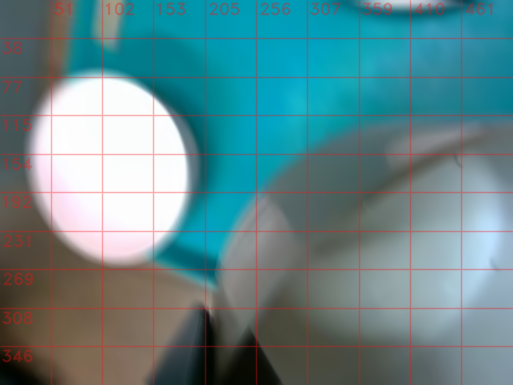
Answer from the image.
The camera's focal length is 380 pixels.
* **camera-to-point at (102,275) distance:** 12.2 inches.
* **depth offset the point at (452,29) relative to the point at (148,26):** -1.7 inches.
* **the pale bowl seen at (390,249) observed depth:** 5.0 inches.
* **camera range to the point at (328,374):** 4.9 inches.
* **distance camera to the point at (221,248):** 10.7 inches.
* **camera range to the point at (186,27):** 9.8 inches.
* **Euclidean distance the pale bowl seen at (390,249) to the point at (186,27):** 7.9 inches.
